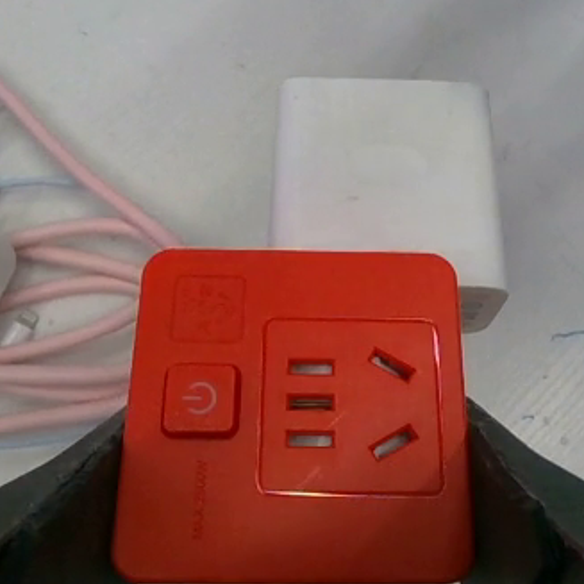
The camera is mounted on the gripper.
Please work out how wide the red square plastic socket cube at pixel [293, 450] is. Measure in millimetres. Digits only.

56

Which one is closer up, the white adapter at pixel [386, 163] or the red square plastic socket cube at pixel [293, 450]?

red square plastic socket cube

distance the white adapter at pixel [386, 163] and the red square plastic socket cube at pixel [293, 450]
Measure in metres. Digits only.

0.073

